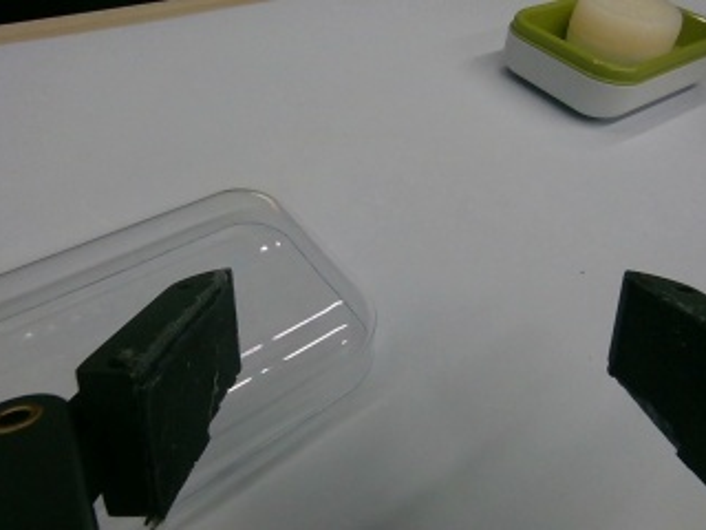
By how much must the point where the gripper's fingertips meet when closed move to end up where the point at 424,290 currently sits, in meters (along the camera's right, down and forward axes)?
(0.013, 0.003, 0.085)

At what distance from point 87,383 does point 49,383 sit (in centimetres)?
12.5

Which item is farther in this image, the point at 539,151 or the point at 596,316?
the point at 539,151

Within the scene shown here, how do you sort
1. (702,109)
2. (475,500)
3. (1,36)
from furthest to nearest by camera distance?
1. (1,36)
2. (702,109)
3. (475,500)

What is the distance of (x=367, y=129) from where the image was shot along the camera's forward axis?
0.27m

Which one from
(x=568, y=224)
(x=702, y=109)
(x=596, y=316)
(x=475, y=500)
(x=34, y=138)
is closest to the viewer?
(x=475, y=500)

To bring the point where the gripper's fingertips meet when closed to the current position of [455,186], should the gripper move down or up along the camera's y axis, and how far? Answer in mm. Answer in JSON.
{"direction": "up", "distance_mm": 47}

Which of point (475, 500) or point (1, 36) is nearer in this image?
point (475, 500)

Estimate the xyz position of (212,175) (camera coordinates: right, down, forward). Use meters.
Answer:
(-0.069, -0.044, 0.241)

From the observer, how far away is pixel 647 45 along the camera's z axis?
0.27 meters

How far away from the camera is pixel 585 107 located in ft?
0.90

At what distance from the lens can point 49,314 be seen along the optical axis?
18.7 cm

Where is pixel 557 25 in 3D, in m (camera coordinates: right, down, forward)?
(0.137, -0.161, 0.312)

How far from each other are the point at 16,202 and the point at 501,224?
22.4cm

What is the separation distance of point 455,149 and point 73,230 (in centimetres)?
19.0

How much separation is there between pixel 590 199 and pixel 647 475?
0.446 feet

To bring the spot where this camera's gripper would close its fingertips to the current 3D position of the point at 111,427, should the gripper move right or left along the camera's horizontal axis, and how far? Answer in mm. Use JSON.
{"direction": "left", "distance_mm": 50}

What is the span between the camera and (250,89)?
295 mm

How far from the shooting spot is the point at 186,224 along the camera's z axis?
0.22m

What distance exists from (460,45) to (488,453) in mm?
293

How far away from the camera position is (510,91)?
302 millimetres

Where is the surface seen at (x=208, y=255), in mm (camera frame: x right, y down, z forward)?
(-61, -4, 208)

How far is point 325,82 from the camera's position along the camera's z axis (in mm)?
302

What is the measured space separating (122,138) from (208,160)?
2.00 inches

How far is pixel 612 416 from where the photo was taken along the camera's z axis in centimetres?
16.3

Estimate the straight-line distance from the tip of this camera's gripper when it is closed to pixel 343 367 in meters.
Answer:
0.07
